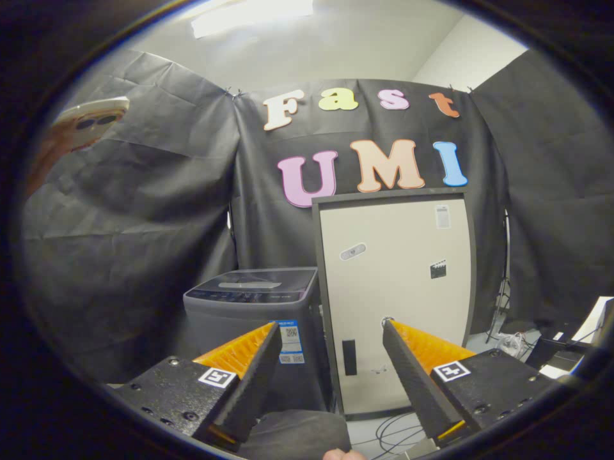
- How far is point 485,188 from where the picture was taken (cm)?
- 78.0 centimeters, roughly.
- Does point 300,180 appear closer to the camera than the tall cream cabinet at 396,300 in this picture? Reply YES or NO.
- NO
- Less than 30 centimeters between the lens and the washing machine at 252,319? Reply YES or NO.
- NO
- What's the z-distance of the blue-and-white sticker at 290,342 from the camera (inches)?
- The blue-and-white sticker at 290,342 sits about 15.5 inches away.
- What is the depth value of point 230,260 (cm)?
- Roughly 93.6 centimeters from the viewpoint.
